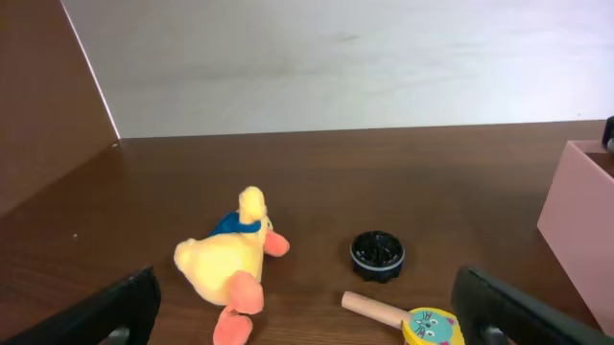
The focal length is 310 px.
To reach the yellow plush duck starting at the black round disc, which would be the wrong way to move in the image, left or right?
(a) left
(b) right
b
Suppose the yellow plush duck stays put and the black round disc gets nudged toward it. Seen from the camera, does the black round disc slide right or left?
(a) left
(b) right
a
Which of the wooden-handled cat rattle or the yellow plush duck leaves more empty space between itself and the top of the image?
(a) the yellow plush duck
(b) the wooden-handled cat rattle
b
